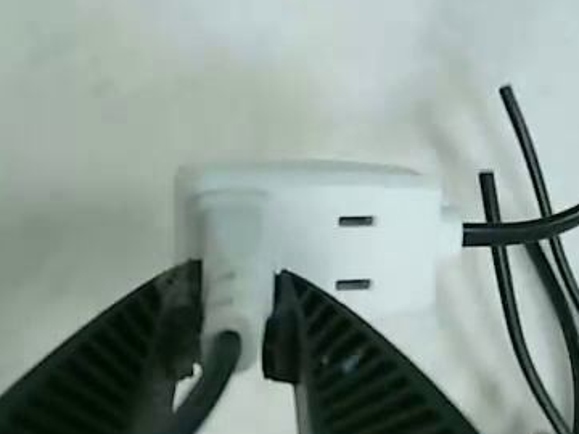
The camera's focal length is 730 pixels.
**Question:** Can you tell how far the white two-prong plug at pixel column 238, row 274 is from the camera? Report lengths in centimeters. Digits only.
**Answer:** 12.5

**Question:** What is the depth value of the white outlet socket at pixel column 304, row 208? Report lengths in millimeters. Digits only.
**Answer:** 147

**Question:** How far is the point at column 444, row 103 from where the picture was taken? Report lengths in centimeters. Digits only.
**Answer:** 23.9

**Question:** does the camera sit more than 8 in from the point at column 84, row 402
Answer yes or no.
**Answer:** no

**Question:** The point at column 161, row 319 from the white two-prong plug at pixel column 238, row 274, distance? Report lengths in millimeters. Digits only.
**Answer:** 16

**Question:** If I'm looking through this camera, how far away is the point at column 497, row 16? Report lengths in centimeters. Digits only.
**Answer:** 25.1

